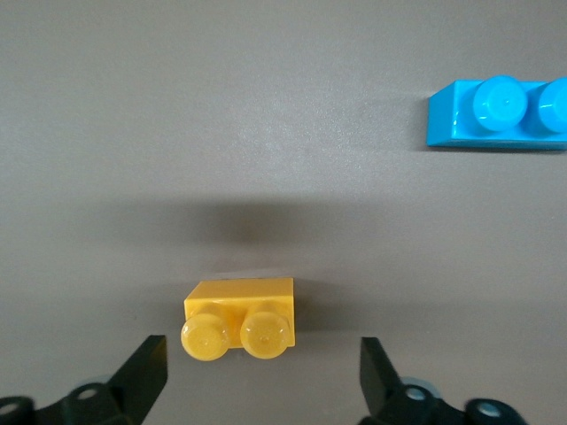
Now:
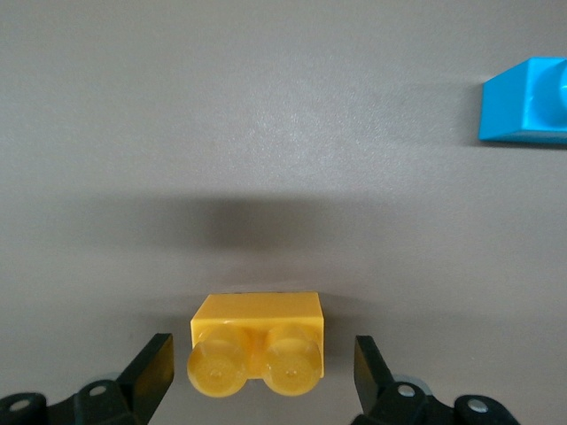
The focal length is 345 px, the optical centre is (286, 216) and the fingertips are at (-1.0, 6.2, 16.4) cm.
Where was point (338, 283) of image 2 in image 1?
[312, 270]
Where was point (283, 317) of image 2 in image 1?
[261, 297]
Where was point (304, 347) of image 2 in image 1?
[275, 319]
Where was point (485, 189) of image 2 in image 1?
[434, 187]
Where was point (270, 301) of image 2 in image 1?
[252, 285]
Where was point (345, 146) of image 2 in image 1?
[312, 153]
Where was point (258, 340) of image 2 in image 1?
[240, 315]
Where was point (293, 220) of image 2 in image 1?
[271, 217]
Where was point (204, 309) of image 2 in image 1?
[195, 292]
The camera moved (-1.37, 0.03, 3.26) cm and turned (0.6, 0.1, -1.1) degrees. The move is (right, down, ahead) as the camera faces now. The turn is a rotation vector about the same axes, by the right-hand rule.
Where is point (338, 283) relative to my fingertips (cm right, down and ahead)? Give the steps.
In image 1: (312, 270)
Lens distortion: small
Without the rotation = (312, 270) rotated by (-0.6, -0.1, 1.1) degrees = (310, 274)
Disparity in x = 310 − 338 = -28 px
Pixels from centre = 310 − 286 = 24 px
Depth = (focal length × move right − pixels from centre × move ahead) ÷ disparity = (345 × (-1.37) − 24 × 3.26) ÷ (-28) = (-472.65 − 78.24) ÷ (-28) = -550.89 ÷ (-28) = 19.7 cm
Right of the camera = (x − centre x) × depth ÷ focal length = (338 − 286) × 19.7 ÷ 345 = 3.0 cm
Down from the camera = (y − centre y) × depth ÷ focal length = (283 − 216) × 19.7 ÷ 345 = 3.8 cm
From the fingertips = (right, down, depth) − fingertips = (3.0, 3.8, 19.7) − (-1.0, 6.2, 16.4) = (4.0, -2.4, 3.3) cm
Would closing now pinch that exact spot? no
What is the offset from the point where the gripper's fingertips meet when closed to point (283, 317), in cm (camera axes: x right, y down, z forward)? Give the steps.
In image 1: (261, 297)
Lens distortion: small
Without the rotation = (261, 297) rotated by (-0.6, -0.1, 1.1) degrees = (259, 300)
Disparity in x = 259 − 283 = -24 px
Pixels from centre = 259 − 286 = -27 px
Depth = (focal length × move right − pixels from centre × move ahead) ÷ disparity = (345 × (-1.37) − (-27) × 3.26) ÷ (-24) = (-472.65 − (-88.02)) ÷ (-24) = -384.63 ÷ (-24) = 16.0 cm
Right of the camera = (x − centre x) × depth ÷ focal length = (283 − 286) × 16.0 ÷ 345 = -0.1 cm
Down from the camera = (y − centre y) × depth ÷ focal length = (317 − 216) × 16.0 ÷ 345 = 4.7 cm
From the fingertips = (right, down, depth) − fingertips = (-0.1, 4.7, 16.0) − (-1.0, 6.2, 16.4) = (0.9, -1.5, -0.4) cm
Would closing now pinch that exact spot? maybe
